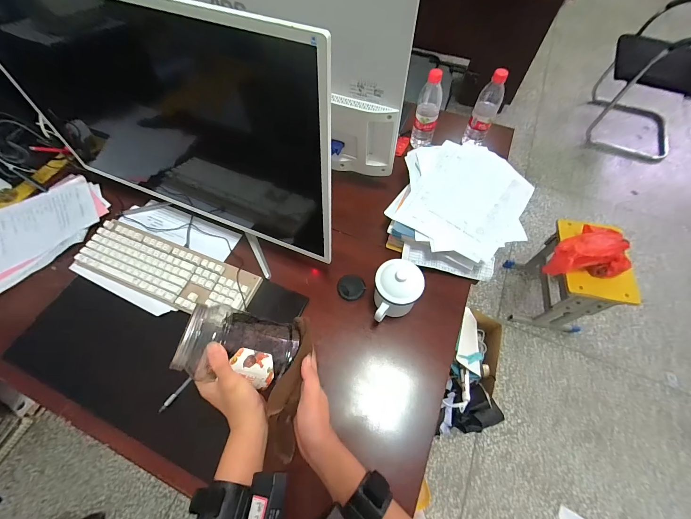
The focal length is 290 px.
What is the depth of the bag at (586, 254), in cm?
103.2
